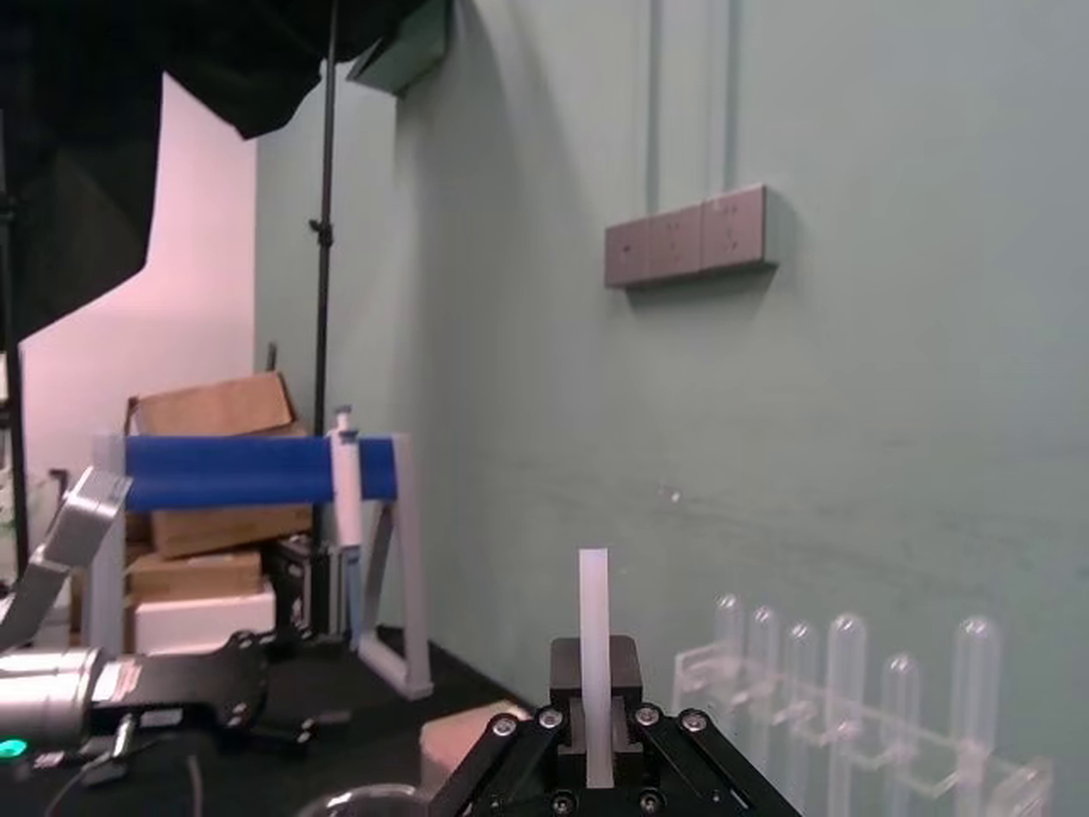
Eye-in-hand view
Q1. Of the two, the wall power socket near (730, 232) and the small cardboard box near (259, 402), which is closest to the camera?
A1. The wall power socket

